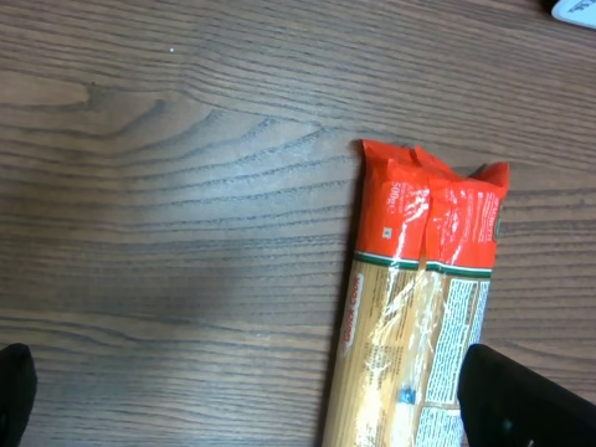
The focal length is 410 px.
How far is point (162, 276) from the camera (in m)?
0.227
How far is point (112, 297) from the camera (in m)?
0.223
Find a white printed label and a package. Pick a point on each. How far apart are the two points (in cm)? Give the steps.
White printed label: at (354, 297), depth ≈ 23.2 cm
Package: at (426, 247), depth ≈ 22.1 cm
Gap in the image plane ≈ 4.7 cm
Depth gap = 23.2 - 22.1 = 1.1 cm
Distance = sqrt(gap in the image plane^2 + depth gap^2) = sqrt(4.7^2 + 1.1^2) = 4.8 cm
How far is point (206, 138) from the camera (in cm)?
22.5
